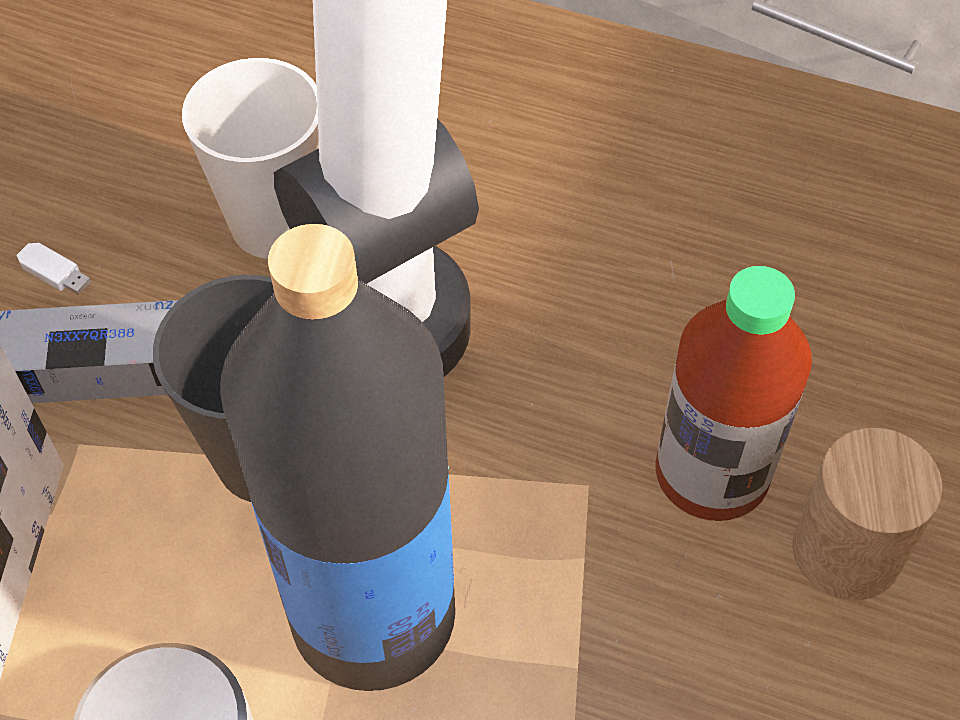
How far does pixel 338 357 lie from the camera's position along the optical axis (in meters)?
0.511

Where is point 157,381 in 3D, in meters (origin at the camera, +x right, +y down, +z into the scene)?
(-0.186, 0.012, 0.816)

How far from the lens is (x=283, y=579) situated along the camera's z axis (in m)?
0.647

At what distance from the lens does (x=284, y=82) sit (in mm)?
838

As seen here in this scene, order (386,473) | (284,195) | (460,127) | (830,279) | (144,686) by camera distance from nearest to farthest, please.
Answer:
(386,473) → (144,686) → (284,195) → (830,279) → (460,127)

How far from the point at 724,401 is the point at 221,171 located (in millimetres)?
317

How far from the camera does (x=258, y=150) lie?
0.882 m

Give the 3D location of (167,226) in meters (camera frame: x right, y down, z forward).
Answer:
(-0.198, -0.085, 0.897)

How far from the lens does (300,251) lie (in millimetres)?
494

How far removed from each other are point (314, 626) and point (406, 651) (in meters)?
0.053

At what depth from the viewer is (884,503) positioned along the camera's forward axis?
27.42 inches

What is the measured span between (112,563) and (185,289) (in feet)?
0.607

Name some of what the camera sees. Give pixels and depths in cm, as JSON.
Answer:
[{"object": "bottle", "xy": [733, 398], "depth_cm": 68.1}, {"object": "cylinder", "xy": [866, 512], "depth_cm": 69.4}]

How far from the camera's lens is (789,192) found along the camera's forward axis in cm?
91.0

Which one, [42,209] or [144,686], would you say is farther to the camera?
[42,209]

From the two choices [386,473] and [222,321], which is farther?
[222,321]

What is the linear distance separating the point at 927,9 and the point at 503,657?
795 millimetres

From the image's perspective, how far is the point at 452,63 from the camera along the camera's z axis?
38.32 inches
